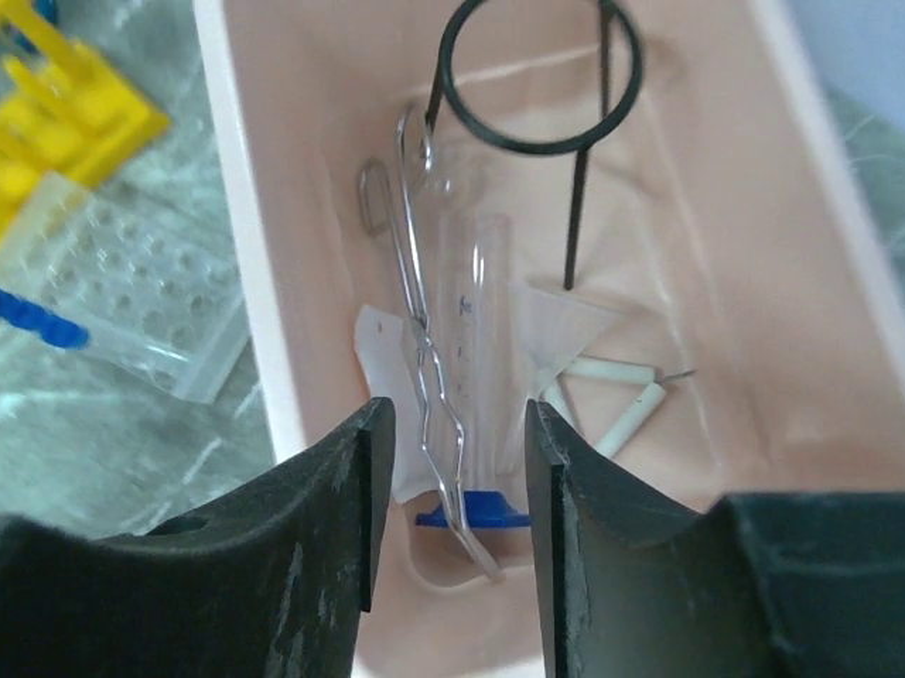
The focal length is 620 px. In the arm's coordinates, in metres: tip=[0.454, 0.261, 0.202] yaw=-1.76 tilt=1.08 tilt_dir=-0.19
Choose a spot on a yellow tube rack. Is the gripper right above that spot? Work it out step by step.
Yellow tube rack: at (74, 120)
Going straight down, the gripper lands at: (475, 443)
Offset right in the picture ≈ -0.232 m
Offset up in the picture ≈ 0.183 m
Picture right, in the arm's axes = (cos(yaw), sin(yaw)) = (cos(-1.76), sin(-1.76)) = (-0.188, -0.982)
Picture up, in the arm's axes = (-sin(yaw), cos(yaw)) = (0.982, -0.188)
Move = offset right * picture right + offset up * picture up = -0.232 * (-0.188, -0.982) + 0.183 * (0.982, -0.188) = (0.223, 0.193) m
Target = tip + move = (0.454, 0.261) + (0.223, 0.193) = (0.677, 0.454) m
Length of the move = sqrt(0.223^2 + 0.193^2) = 0.295 m
Lined up (within 0.02 m)? 0.295 >= 0.02, so no
